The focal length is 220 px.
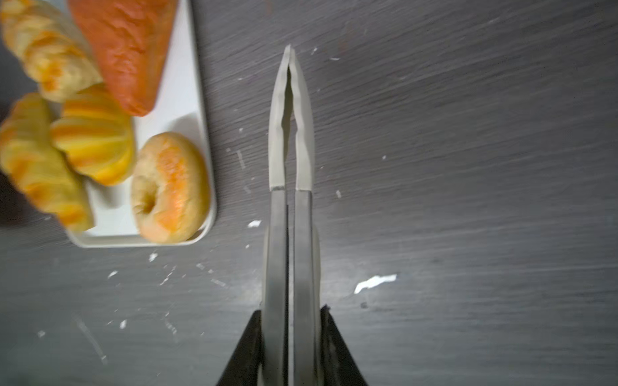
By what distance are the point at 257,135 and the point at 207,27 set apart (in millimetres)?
104

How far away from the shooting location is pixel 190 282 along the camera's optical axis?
0.230 metres

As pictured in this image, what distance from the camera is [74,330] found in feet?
0.955

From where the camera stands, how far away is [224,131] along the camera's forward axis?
20.4cm

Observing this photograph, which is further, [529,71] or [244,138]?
[244,138]

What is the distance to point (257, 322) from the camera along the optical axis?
0.265 ft

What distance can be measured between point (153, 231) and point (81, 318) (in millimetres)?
245

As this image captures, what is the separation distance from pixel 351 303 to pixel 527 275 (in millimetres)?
118

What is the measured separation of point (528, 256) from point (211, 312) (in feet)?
0.873

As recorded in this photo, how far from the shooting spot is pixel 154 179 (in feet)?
0.579

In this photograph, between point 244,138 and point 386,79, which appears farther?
point 244,138

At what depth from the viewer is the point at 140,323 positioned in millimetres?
255

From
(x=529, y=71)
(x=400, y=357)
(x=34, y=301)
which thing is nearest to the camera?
(x=529, y=71)

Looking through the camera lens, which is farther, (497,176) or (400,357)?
(400,357)

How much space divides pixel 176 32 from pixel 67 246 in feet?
0.990

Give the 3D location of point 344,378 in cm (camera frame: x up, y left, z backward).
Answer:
(-4.7, -0.9, -6.2)

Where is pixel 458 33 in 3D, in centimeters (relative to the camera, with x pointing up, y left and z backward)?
(9.8, -9.7, -15.5)

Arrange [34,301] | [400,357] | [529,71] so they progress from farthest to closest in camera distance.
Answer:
[34,301]
[400,357]
[529,71]

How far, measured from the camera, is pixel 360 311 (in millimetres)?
188

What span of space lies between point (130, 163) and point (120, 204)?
0.056 m

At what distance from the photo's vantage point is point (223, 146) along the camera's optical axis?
205 mm

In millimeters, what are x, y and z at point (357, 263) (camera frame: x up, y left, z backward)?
(-54, -38, -185)

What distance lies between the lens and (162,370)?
25.3 cm
